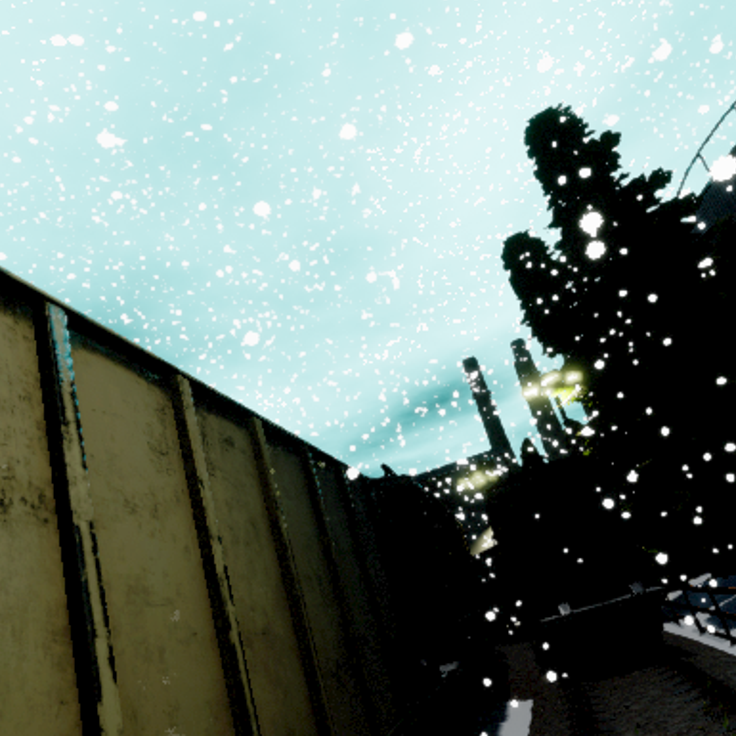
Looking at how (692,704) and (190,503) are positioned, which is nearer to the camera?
(190,503)

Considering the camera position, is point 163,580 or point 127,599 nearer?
point 127,599

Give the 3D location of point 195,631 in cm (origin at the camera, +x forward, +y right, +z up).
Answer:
(322, -95, -146)

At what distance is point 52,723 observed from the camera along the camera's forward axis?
2.13 meters

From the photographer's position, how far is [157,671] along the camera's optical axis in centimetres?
279

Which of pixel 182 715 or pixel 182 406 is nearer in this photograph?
pixel 182 715

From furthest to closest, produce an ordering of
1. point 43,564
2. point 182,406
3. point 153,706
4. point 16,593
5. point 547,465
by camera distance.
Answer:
point 547,465 > point 182,406 > point 153,706 > point 43,564 > point 16,593

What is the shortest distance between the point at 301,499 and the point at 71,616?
10.8ft

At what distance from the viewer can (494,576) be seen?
90.1 ft

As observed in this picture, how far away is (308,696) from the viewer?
4.21m

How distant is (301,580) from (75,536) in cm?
269

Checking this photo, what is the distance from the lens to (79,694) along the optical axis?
2.29 m

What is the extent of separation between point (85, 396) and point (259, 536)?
1.85 metres

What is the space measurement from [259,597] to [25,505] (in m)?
2.03

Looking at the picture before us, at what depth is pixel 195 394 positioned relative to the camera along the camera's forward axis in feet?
14.3

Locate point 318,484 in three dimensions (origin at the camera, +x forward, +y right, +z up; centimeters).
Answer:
(607, -51, -121)

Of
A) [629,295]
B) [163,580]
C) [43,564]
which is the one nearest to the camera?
[43,564]

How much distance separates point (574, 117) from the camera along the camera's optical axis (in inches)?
826

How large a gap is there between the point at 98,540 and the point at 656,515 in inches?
896

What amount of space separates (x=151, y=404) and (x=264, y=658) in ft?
5.88

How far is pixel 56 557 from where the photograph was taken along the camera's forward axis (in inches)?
97.8

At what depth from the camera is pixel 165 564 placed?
3.19 m

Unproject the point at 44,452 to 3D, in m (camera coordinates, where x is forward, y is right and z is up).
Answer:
(2.68, -1.44, -0.39)
